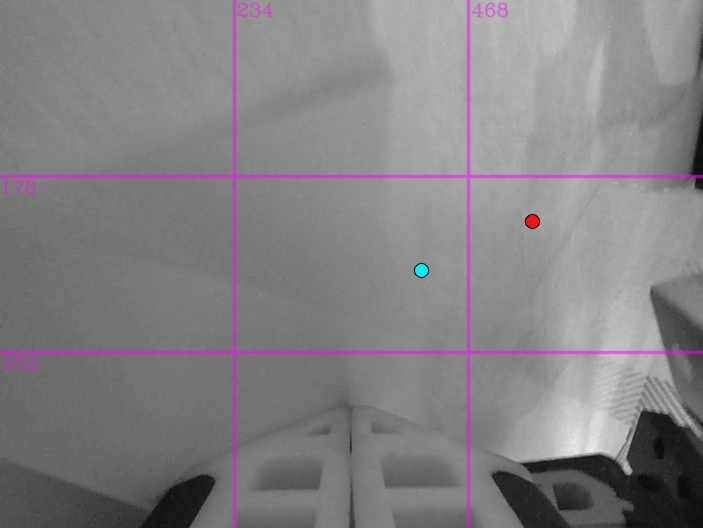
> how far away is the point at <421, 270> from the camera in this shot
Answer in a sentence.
Seen from the camera, the point at <421, 270> lies at a depth of 9.9 cm.
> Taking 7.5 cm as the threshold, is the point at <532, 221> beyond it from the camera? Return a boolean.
true
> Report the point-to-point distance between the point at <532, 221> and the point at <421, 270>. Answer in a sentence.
A straight line from the point at <532, 221> to the point at <421, 270> would be 6.0 cm long.
